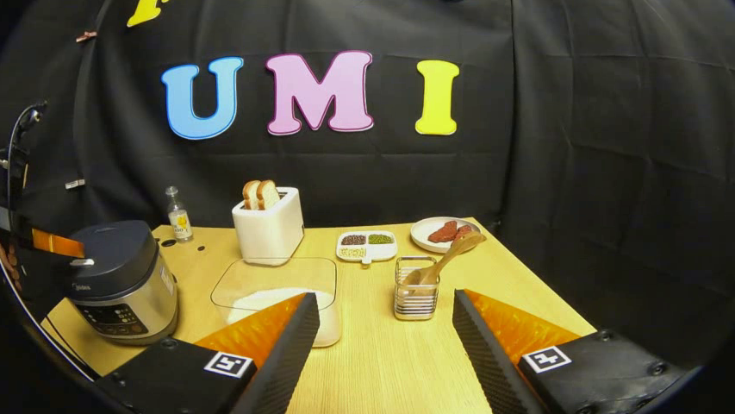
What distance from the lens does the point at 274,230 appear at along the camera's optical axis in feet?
2.039

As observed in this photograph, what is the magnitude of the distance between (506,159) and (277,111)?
0.912m

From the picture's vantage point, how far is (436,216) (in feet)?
3.443

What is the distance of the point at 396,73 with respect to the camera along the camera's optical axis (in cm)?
83.6

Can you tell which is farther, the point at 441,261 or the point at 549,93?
the point at 549,93

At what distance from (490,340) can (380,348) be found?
364 mm

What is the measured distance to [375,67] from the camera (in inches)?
32.07

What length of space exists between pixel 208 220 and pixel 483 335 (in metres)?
1.009

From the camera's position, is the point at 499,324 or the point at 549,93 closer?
the point at 499,324

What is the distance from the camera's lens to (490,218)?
111.8cm

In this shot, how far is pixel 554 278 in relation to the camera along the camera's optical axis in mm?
927

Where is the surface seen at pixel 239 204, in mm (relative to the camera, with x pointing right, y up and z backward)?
(-319, -2, -640)

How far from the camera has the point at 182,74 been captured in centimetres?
68.2

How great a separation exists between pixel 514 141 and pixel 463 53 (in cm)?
46.6

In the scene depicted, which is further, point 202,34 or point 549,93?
point 549,93

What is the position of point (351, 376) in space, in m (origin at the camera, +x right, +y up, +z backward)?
(-0.028, -0.285, -0.332)

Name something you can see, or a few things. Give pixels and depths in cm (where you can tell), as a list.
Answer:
- wire chopstick holder (416, 293)
- rice cooker (118, 280)
- wooden spoon (444, 260): 41.7 cm
- wooden table (381, 373): 33.6 cm
- small bottle (177, 216): 68.8 cm

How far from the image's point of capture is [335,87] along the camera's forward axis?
0.814 meters
